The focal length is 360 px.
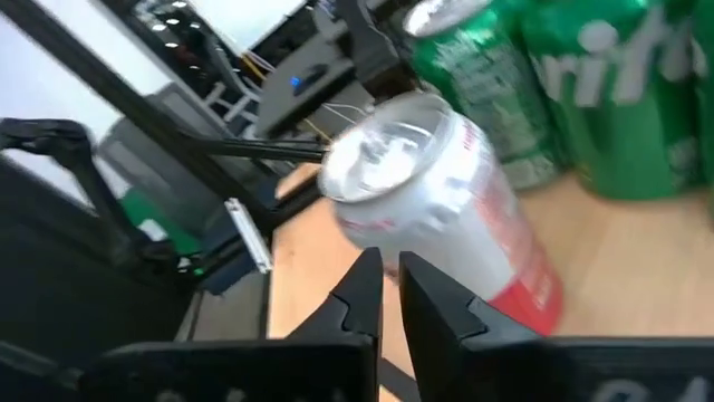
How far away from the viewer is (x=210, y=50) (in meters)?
2.965

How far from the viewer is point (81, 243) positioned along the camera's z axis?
201.4 centimetres

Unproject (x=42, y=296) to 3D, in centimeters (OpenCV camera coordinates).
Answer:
(-160.7, 47.7, 178.9)

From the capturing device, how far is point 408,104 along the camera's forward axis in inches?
5.77

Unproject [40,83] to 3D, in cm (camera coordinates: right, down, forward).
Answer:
(-231.1, -83.9, 255.5)

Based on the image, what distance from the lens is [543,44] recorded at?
147 mm

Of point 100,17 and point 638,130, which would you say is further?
point 100,17

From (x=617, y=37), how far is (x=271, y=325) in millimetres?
540

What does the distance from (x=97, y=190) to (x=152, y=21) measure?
299.6 cm

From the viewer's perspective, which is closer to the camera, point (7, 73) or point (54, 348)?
point (54, 348)

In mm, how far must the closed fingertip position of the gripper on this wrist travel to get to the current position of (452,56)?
117

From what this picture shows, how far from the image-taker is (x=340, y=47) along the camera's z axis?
3.203 feet

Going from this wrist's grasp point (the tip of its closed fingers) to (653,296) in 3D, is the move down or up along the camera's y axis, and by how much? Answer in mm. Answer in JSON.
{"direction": "down", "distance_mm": 23}

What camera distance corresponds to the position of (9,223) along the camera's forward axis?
1765 mm

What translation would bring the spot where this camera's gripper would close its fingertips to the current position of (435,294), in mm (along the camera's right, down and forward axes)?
(4, 1, -34)

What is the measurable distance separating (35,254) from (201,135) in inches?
73.43

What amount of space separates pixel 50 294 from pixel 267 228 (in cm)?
181.3

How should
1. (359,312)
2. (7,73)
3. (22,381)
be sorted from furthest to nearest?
(7,73), (22,381), (359,312)

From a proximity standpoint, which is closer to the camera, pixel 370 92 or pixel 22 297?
pixel 370 92

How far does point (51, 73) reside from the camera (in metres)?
2.615

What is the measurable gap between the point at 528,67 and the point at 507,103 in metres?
0.019

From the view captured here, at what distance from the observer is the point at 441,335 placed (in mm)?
67

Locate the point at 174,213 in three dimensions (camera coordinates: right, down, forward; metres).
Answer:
(-0.899, 0.061, 1.704)

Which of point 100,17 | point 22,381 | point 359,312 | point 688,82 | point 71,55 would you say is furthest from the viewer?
point 100,17

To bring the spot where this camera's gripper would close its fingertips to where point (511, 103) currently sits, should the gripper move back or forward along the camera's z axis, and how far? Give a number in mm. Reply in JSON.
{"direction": "forward", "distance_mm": 78}

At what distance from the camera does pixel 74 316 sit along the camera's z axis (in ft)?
6.151

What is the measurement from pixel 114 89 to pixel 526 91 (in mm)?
592
